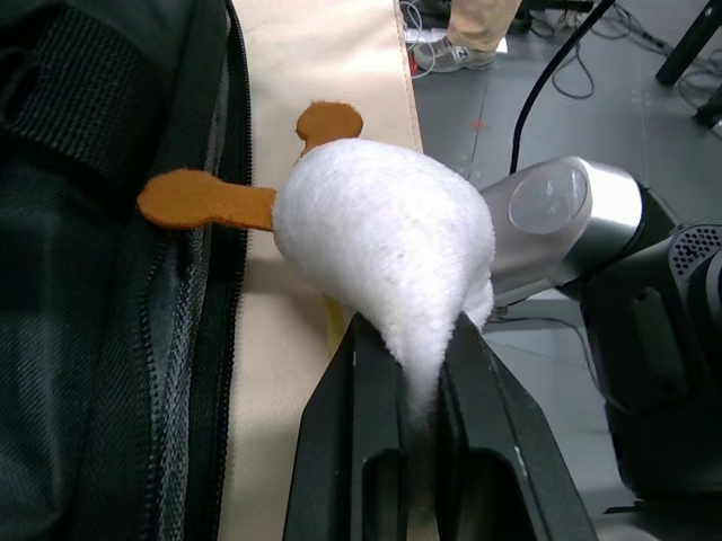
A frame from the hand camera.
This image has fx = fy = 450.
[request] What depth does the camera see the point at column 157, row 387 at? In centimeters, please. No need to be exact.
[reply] 9 cm
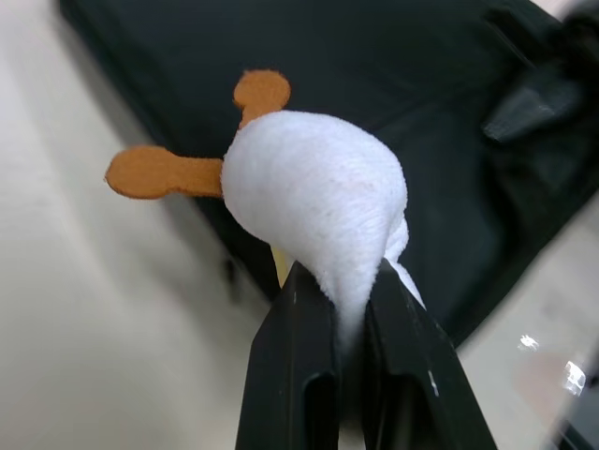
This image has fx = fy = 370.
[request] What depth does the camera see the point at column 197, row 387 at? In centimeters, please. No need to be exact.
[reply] 13 cm
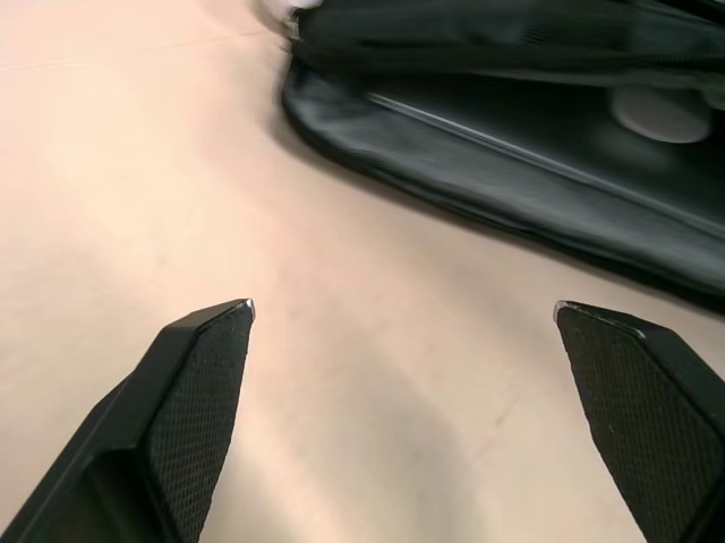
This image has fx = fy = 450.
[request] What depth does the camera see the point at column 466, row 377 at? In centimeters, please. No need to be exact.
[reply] 15 cm
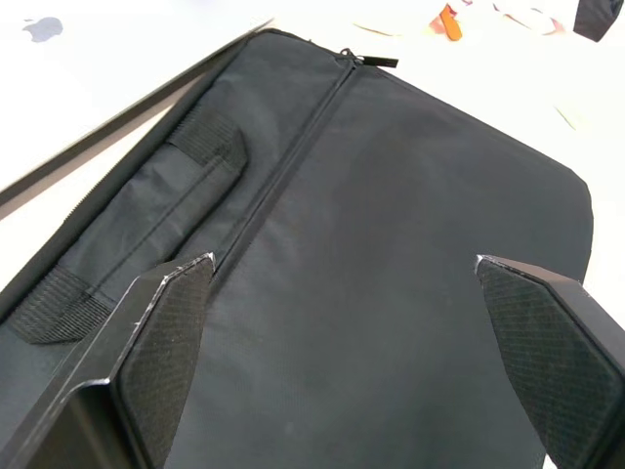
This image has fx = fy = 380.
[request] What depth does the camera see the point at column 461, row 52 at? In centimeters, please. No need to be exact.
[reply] 36 cm
